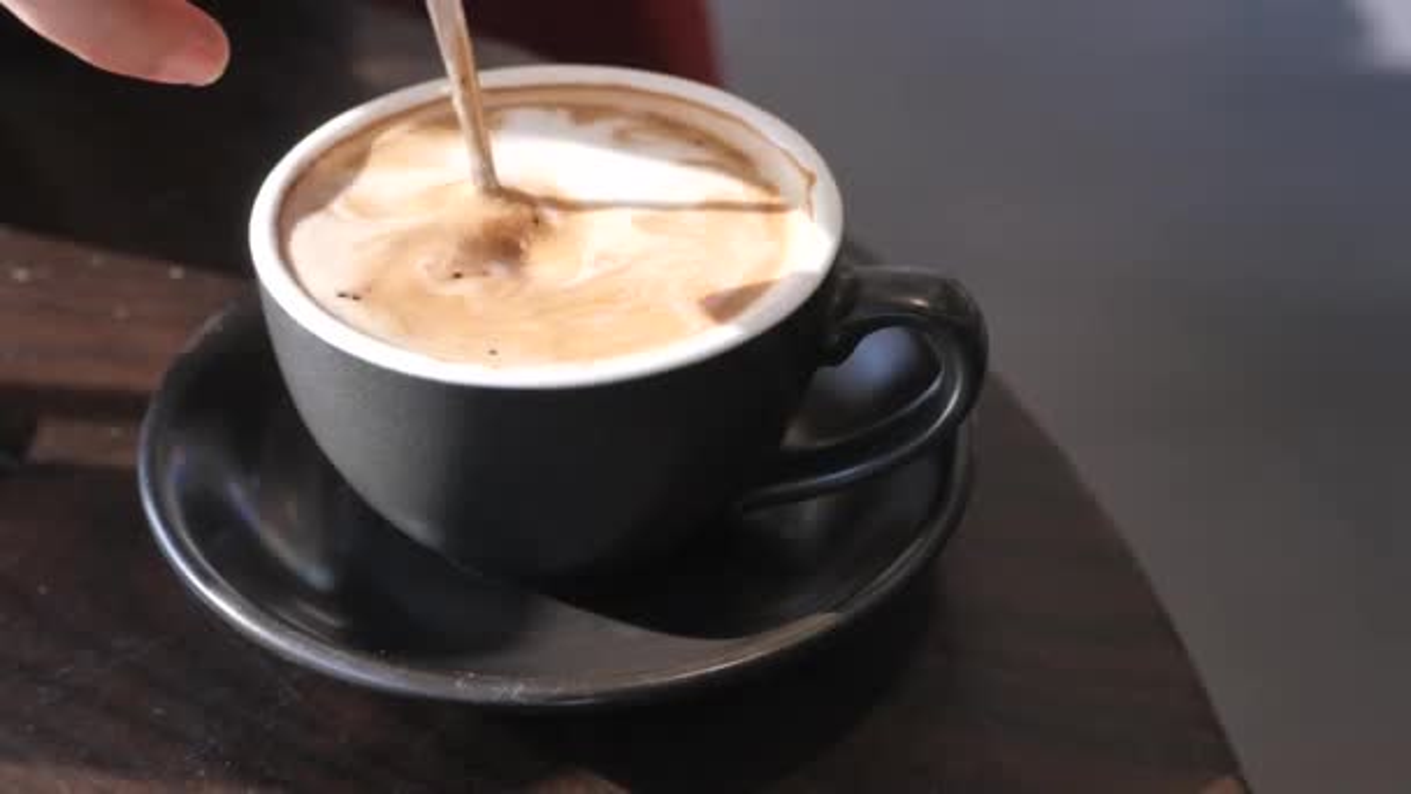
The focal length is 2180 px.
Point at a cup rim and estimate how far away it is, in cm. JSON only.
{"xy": [560, 372], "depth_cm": 36.0}
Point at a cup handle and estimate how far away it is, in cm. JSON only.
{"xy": [917, 416], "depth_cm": 39.8}
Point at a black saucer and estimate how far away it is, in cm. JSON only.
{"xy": [495, 628], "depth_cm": 39.4}
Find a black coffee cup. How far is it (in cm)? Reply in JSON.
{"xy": [606, 414], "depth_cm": 36.3}
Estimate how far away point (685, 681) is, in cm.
36.0
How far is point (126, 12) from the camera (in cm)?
40.5
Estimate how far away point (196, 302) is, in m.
0.48
